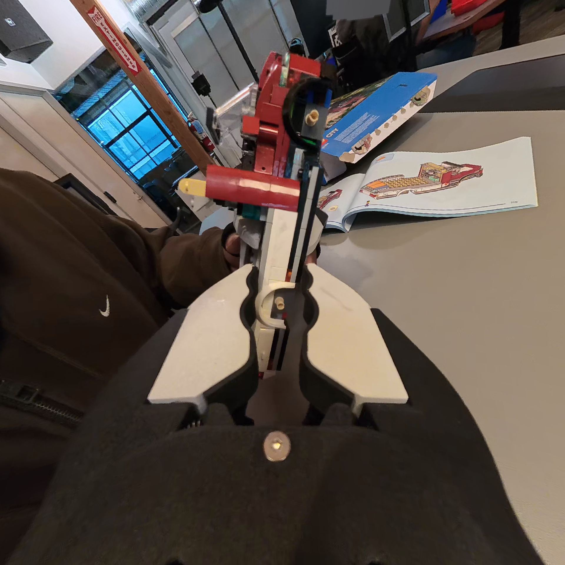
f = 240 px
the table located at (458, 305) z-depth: 0.181 m.
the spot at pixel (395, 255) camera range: 0.248 m.
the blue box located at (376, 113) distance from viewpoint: 0.391 m.
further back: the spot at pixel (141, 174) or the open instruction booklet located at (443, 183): The spot at pixel (141, 174).
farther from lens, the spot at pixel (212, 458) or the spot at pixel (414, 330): The spot at pixel (414, 330).
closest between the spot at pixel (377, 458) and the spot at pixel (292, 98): The spot at pixel (377, 458).
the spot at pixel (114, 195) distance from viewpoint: 3.103 m.
